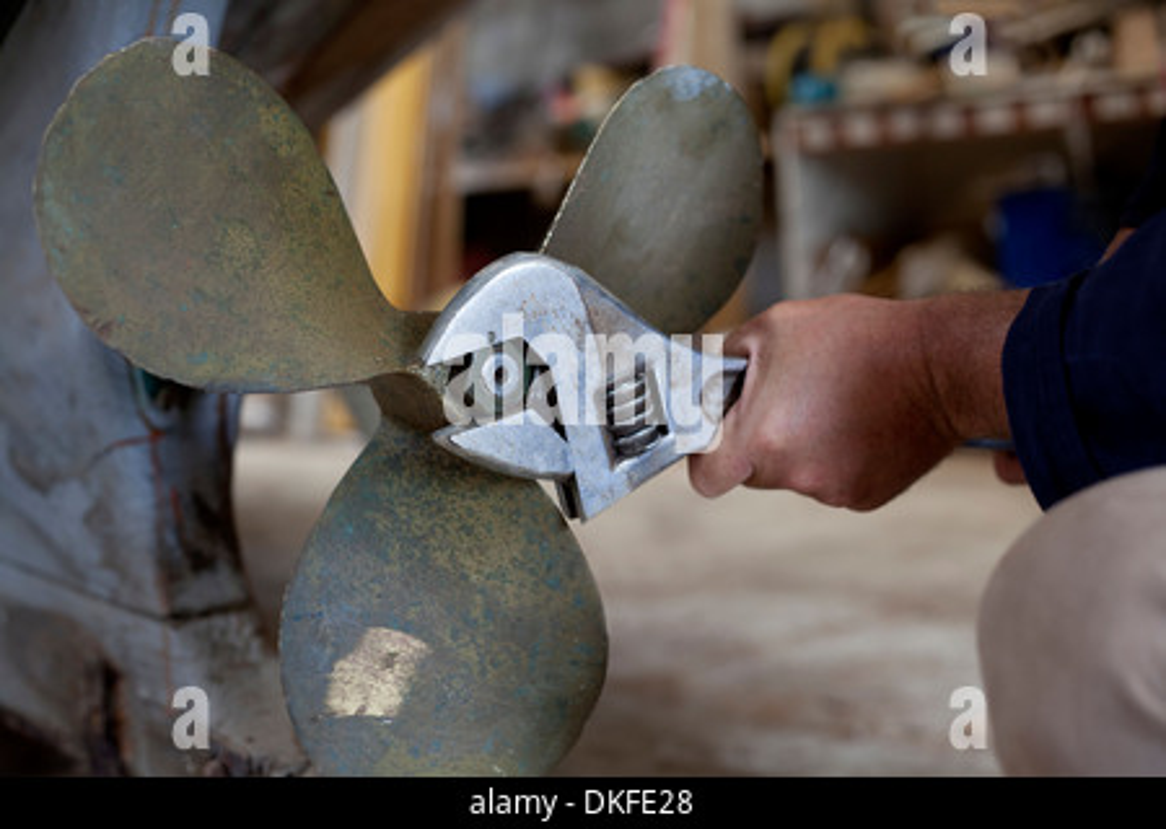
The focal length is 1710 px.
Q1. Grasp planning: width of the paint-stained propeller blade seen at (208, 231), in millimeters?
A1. Roughly 123 mm.

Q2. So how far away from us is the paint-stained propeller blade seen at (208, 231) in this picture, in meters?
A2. 0.724 m.

